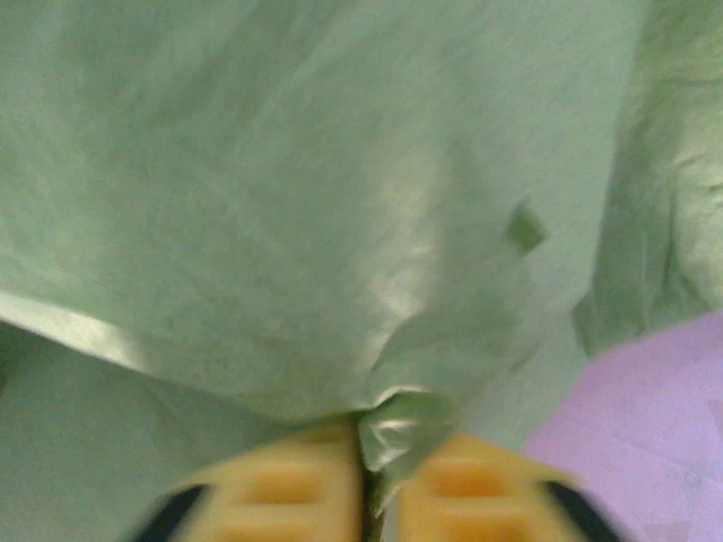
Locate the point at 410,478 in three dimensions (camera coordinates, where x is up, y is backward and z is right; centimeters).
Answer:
(-3.1, -6.6, 0.6)

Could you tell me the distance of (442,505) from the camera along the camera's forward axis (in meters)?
0.06

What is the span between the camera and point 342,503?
0.195ft

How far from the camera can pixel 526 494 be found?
0.196 ft

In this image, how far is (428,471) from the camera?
0.07 metres

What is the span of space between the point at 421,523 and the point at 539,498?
17 mm

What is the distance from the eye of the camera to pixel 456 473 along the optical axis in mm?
71

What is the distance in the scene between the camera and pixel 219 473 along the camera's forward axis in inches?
2.62

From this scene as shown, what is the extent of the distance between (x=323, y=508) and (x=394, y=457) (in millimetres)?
16

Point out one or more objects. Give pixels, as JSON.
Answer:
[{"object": "green napkin", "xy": [339, 169]}]

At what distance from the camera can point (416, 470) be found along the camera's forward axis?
68 millimetres

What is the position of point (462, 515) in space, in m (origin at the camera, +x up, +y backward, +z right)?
(-0.032, -0.057, 0.012)

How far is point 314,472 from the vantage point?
0.231ft
